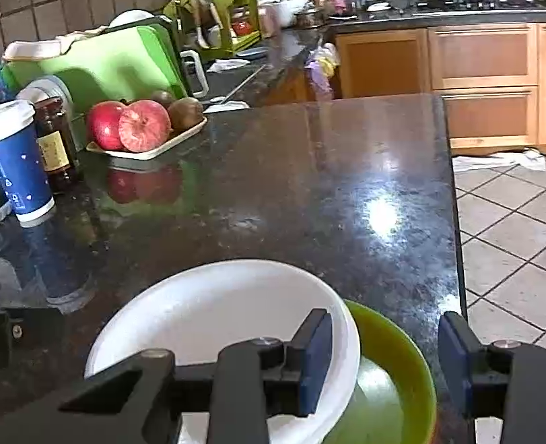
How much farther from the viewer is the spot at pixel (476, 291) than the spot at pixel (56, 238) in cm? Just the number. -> 122.2
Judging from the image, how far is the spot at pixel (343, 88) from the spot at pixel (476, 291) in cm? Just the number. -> 144.9
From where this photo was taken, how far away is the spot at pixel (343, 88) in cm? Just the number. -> 274.5
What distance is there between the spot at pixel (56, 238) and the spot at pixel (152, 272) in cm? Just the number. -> 18.8
